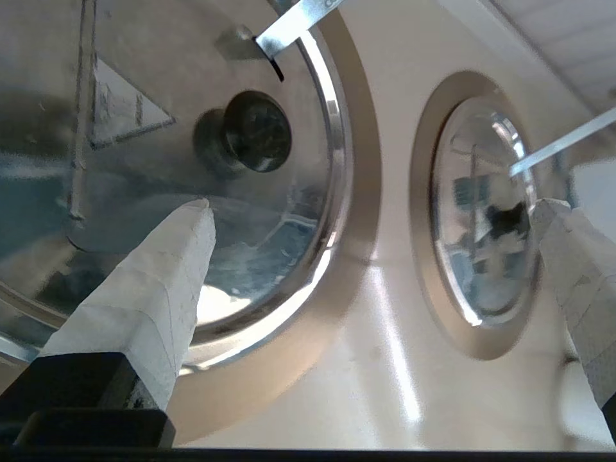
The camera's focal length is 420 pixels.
Input: At what distance from the camera does the black knob @ (255, 131) appear? No need to be exact. Use a full sentence.
Output: From the look of it, the black knob @ (255, 131) is 24 cm from the camera.
Input: Locate any stainless lid and estimate the distance from the camera (cm).
Output: (138, 64), 21 cm
Input: Camera-to-point at (496, 409) range? No need to be exact. Use a full sentence.
Output: In this image, the depth of the point at (496, 409) is roughly 42 cm.
